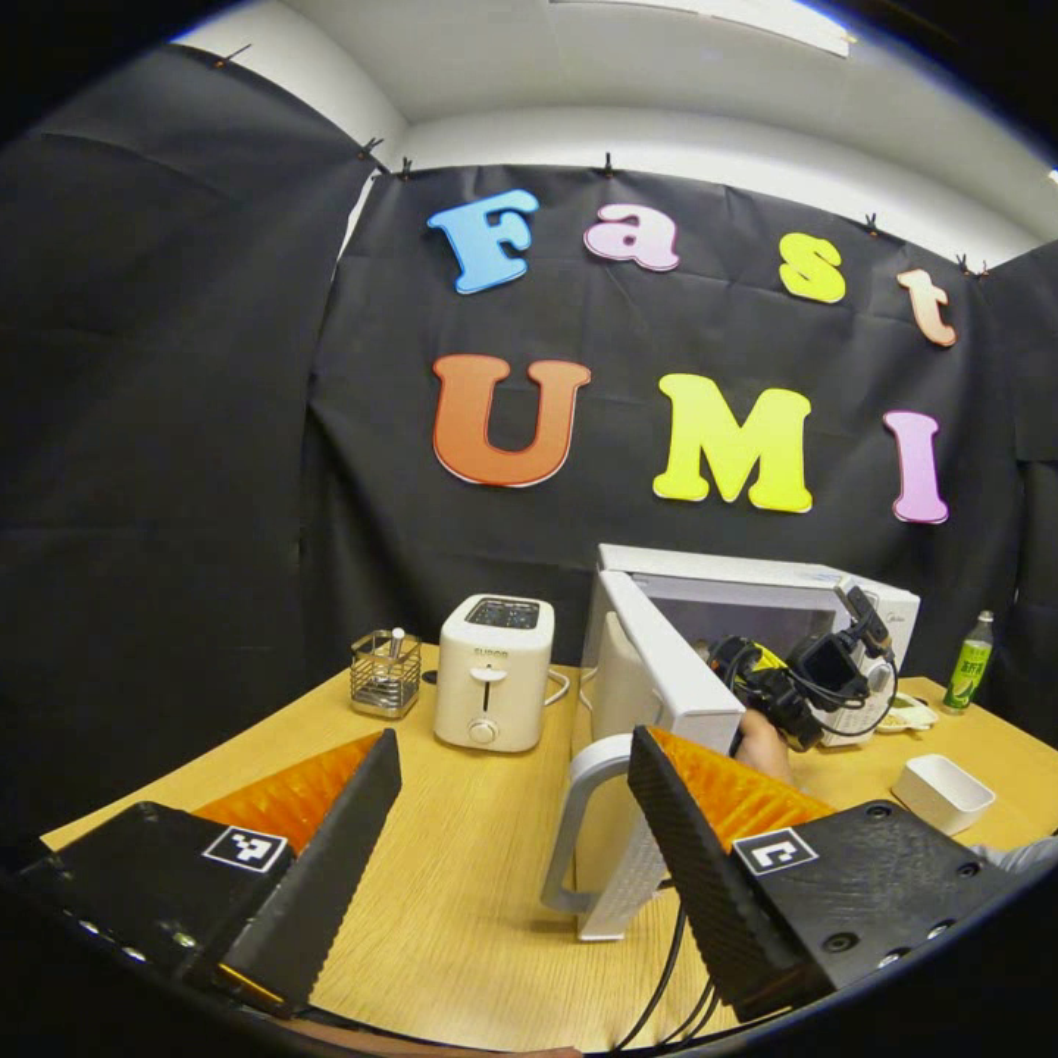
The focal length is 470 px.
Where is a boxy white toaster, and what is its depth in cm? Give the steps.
Location: (498, 629)
Endpoints: (438, 666), (546, 678)
Span in pixels = sqrt((546 - 438)**2 + (678 - 666)**2) = 109 px
Actual span ~ 10.8 cm
Distance = focal length * actual span / span in pixels = 470 * 10.8 / 109 = 46.6 cm
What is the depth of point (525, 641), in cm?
44.6
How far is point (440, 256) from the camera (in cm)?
85.3
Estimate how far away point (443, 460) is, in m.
0.869
